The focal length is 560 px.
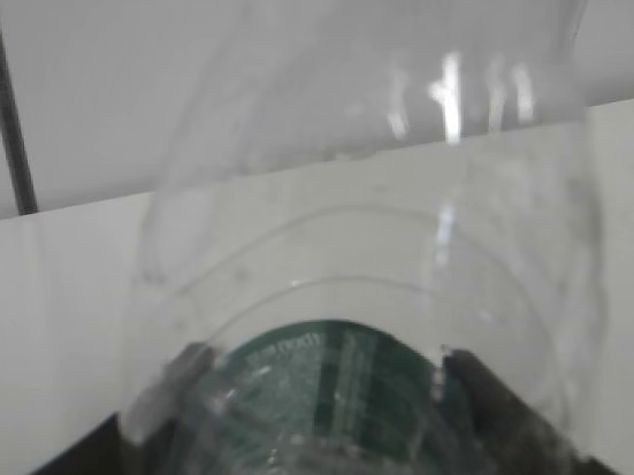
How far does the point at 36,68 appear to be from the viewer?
0.943ft

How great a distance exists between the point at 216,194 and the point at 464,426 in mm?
248

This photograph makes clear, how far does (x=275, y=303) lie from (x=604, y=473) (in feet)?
0.61

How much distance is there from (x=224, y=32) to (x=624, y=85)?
0.41m

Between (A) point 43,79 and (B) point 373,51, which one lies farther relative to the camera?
(B) point 373,51

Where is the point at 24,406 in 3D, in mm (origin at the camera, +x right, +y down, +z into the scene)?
(-98, 57, 194)

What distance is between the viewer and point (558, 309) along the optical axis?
0.26 meters

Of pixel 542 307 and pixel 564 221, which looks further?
pixel 564 221

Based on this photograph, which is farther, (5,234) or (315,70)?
(315,70)

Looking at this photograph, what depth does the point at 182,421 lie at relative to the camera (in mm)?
94

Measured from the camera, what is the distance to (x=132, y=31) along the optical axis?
0.986 ft

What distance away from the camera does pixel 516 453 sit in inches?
3.25

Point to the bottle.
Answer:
[356, 255]

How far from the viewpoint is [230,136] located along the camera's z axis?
1.160 feet

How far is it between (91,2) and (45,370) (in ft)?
0.60

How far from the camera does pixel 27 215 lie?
29.4 centimetres

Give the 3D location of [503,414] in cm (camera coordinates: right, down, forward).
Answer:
(3.0, 2.9, 9.3)

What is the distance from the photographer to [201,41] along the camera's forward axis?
0.32 meters
